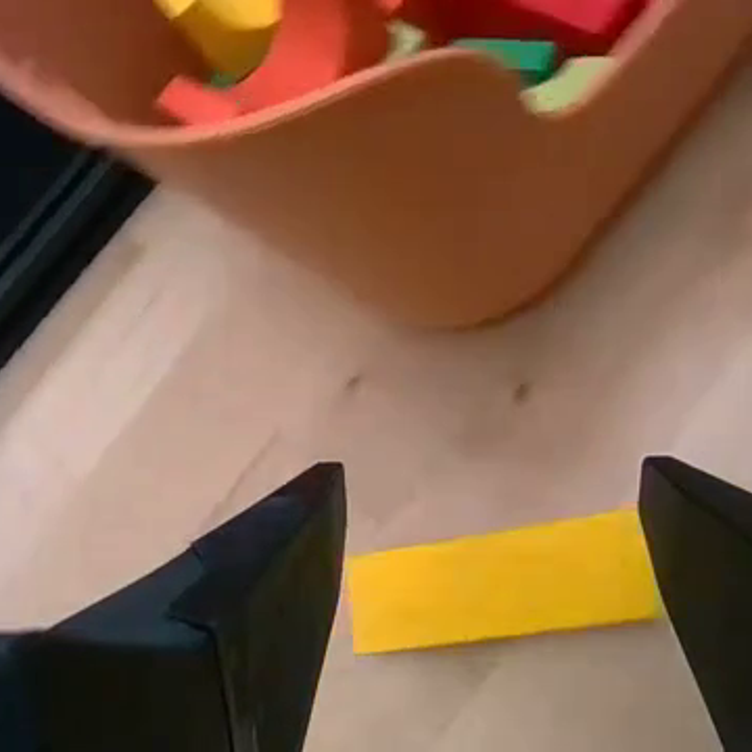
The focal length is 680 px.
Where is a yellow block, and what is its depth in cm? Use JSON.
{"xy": [548, 577], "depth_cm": 15.8}
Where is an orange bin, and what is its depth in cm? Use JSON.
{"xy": [435, 195], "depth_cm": 11.7}
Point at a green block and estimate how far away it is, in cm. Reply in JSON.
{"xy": [529, 59], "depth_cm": 18.1}
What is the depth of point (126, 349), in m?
0.234
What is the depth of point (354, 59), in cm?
18.7
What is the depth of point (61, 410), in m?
0.235
